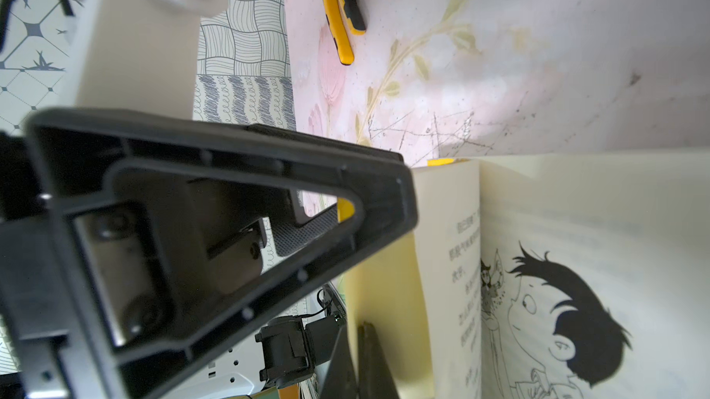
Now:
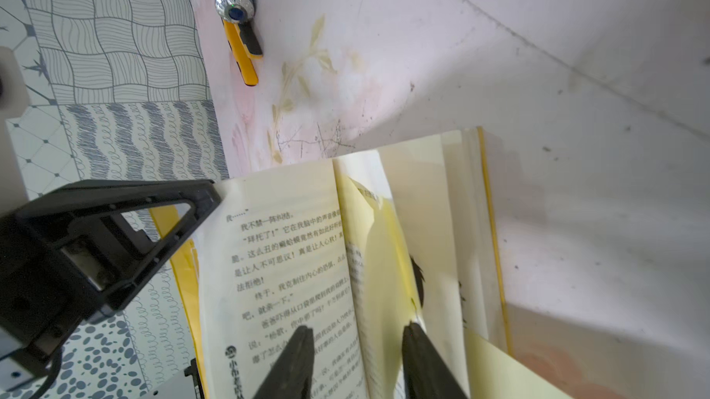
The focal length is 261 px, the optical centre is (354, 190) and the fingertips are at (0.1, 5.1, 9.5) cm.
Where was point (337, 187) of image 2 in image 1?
[481, 196]
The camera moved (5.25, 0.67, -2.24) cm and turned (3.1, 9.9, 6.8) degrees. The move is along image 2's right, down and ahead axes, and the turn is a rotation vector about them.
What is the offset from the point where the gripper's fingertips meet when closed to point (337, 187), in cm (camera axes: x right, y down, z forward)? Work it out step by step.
Same point in image 1: (481, 196)
Lens distortion: small
With the camera's turn undone = (481, 196) rotated by (-3.1, -9.9, -6.8) degrees = (430, 198)
Parallax in x = 430 - 337 = 93 px
Pixels from centre = 430 - 354 = 76 px
Depth = (focal length * move right - pixels from centre * move ahead) / parallax = (261 * 5.25 - 76 * (-2.24)) / 93 = (1370.25 - (-170.24)) / 93 = 1540.49 / 93 = 16.6 cm
Right of the camera = (x - centre x) * depth / focal length = (337 - 354) * 16.6 / 261 = -1.1 cm
Down from the camera = (y - centre y) * depth / focal length = (187 - 190) * 16.6 / 261 = -0.2 cm
Offset = (right, down, depth) - fingertips = (-1.1, -0.2, 16.6) - (0.1, 5.1, 9.5) = (-1.2, -5.3, 7.1) cm
Between the fingers? no
